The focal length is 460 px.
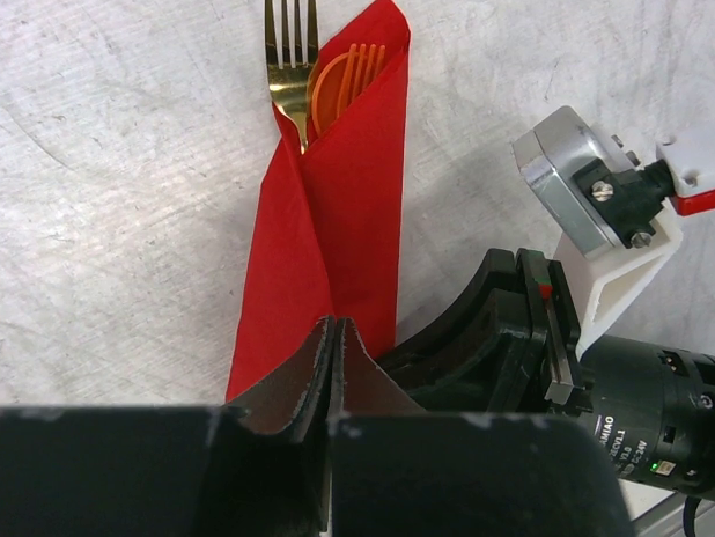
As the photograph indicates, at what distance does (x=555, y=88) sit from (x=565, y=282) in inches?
5.54

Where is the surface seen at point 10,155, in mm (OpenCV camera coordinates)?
(-150, -49, 194)

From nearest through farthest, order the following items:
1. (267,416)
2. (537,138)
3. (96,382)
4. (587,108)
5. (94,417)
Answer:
(94,417), (267,416), (537,138), (96,382), (587,108)

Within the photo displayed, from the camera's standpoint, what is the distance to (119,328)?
0.214 m

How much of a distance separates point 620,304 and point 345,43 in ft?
0.551

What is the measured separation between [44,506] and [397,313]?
22.3 cm

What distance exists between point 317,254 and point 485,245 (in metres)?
0.106

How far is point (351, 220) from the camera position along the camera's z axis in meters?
0.226

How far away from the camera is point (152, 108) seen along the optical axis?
8.10 inches

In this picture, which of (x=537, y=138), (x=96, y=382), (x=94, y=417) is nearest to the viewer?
(x=94, y=417)

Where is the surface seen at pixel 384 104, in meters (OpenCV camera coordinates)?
(0.013, -0.079, 0.221)

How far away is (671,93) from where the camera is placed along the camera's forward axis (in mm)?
274

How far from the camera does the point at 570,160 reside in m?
0.132

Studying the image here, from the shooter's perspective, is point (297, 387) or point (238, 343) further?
point (238, 343)

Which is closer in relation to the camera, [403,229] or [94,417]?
[94,417]

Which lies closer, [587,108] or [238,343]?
[238,343]

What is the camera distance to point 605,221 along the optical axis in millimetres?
136

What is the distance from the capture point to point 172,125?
0.685 ft

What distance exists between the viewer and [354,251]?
0.752 ft

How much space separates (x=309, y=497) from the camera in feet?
0.209

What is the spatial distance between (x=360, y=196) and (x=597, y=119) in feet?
0.500

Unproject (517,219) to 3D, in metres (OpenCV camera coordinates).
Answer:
(0.091, -0.028, 0.260)

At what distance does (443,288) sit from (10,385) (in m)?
0.217
